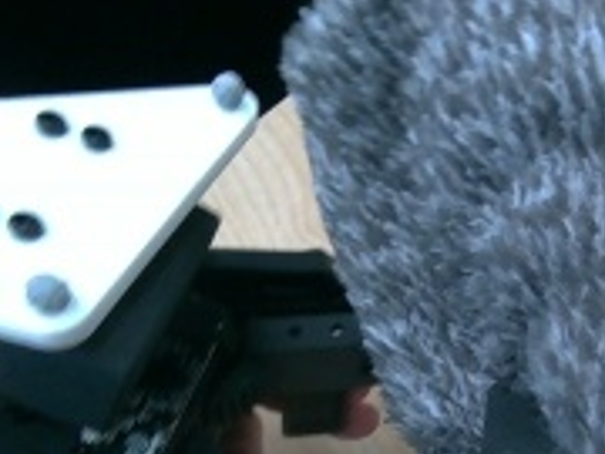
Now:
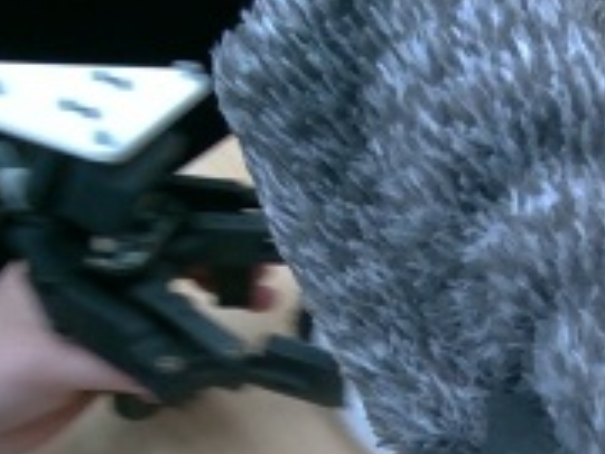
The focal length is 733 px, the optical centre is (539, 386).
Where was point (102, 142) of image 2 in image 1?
[55, 308]
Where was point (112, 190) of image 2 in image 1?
[92, 368]
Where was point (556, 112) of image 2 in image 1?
moved
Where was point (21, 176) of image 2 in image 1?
out of view
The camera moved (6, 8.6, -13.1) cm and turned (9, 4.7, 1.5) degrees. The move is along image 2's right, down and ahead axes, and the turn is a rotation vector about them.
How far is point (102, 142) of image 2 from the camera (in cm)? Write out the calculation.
Same point in image 1: (55, 308)
Lens distortion: small
With the camera's turn undone = (55, 308) rotated by (-9, -4.7, -1.5) degrees = (-35, 437)
Parallax in y = 437 − 142 = 295 px
Pixels from centre = 437 − 386 = 51 px
Depth = (focal length × move down − pixels from centre × move ahead) / parallax = (733 × 8.6 − 51 × (-13.1)) / 295 = (6303.8 − (-668.1)) / 295 = 6971.9 / 295 = 23.6 cm
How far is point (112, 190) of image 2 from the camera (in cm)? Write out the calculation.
Same point in image 1: (92, 368)
Lens distortion: small
With the camera's turn undone = (92, 368) rotated by (-9, -4.7, -1.5) degrees = (1, 499)
Parallax in y = 499 − 190 = 309 px
Pixels from centre = 499 − 386 = 113 px
Depth = (focal length × move down − pixels from centre × move ahead) / parallax = (733 × 8.6 − 113 × (-13.1)) / 309 = (6303.8 − (-1480.3)) / 309 = 7784.1 / 309 = 25.2 cm
